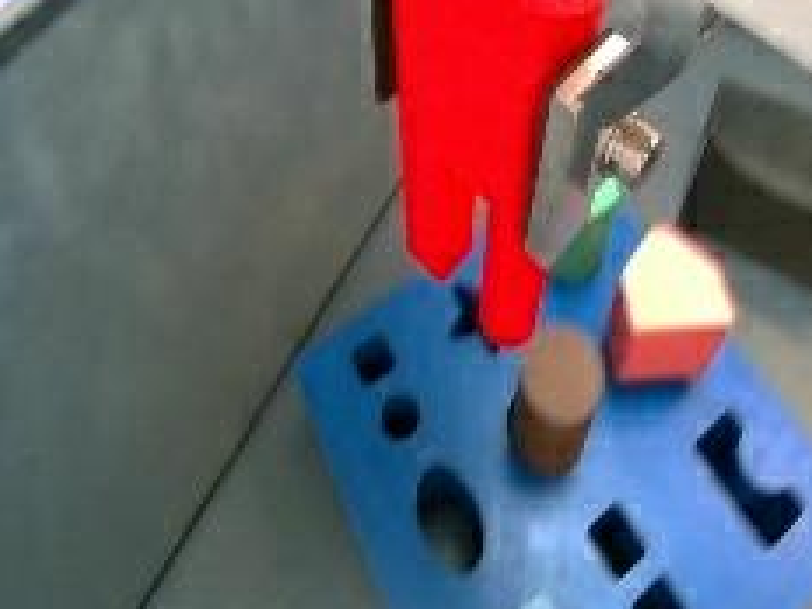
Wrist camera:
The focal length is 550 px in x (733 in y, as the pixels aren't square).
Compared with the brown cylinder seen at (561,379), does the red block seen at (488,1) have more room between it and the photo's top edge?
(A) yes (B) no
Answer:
B
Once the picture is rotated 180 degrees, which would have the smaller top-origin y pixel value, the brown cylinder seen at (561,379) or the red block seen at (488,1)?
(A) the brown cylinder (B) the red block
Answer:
A
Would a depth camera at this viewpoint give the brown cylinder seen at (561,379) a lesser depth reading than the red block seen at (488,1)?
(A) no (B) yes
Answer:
A
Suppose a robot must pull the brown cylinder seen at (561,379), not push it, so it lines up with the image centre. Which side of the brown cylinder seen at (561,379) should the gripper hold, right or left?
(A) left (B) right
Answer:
A
